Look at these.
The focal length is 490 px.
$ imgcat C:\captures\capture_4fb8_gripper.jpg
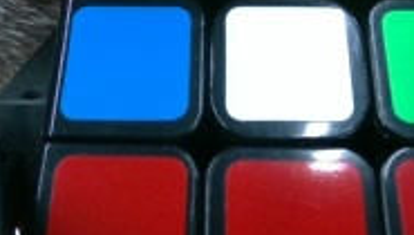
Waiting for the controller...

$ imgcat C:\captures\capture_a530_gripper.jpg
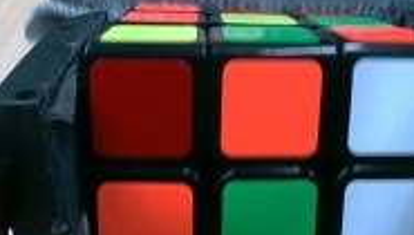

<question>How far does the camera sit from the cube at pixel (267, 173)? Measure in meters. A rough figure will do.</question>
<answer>around 0.08 m</answer>
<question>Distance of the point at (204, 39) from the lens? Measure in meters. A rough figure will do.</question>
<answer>around 0.08 m</answer>
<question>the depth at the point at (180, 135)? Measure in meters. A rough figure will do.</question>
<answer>around 0.08 m</answer>
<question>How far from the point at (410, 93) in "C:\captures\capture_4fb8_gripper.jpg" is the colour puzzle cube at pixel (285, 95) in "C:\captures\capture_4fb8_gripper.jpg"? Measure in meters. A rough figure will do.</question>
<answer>around 0.02 m</answer>
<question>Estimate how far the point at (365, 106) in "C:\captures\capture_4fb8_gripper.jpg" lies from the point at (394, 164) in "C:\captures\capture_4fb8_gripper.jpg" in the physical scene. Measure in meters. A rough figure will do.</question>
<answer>around 0.01 m</answer>
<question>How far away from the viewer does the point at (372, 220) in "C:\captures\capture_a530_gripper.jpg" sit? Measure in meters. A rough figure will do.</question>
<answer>around 0.08 m</answer>
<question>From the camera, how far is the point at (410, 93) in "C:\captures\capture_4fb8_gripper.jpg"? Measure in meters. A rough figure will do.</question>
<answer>around 0.07 m</answer>
